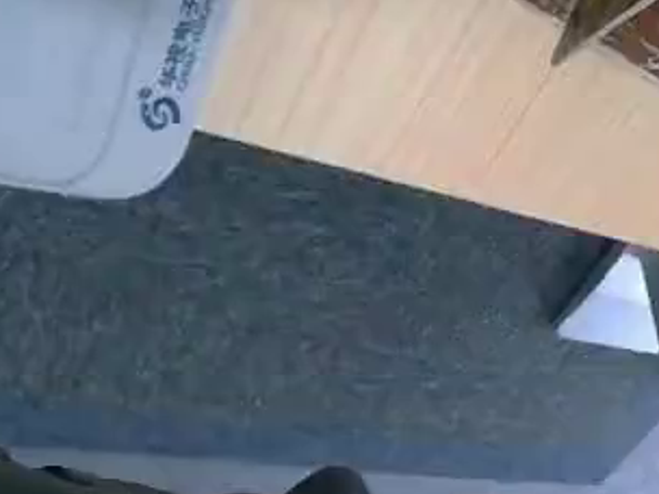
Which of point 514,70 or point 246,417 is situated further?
point 246,417

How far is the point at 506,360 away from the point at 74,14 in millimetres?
1480

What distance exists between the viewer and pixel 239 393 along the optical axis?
152.3 centimetres

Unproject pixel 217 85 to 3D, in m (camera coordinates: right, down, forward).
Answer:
(-0.030, -0.044, 0.270)

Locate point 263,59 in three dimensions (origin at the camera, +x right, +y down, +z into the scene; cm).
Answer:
(-1.7, -5.1, 26.8)

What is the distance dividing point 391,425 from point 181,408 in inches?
14.99

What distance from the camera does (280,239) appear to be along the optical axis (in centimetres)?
133.2

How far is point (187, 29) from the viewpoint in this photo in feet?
0.75

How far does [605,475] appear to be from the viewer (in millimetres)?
1975

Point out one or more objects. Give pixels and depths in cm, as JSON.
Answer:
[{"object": "white sensor", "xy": [42, 24], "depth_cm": 21.6}]

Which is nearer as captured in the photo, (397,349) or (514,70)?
(514,70)

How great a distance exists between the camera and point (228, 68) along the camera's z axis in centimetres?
26.7

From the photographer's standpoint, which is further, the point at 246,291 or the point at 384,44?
the point at 246,291

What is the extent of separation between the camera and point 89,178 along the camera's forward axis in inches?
9.70

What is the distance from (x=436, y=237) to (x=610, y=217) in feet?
3.47

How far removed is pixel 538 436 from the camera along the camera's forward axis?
1809mm

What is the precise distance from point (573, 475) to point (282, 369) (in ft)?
2.60

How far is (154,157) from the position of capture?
9.80 inches
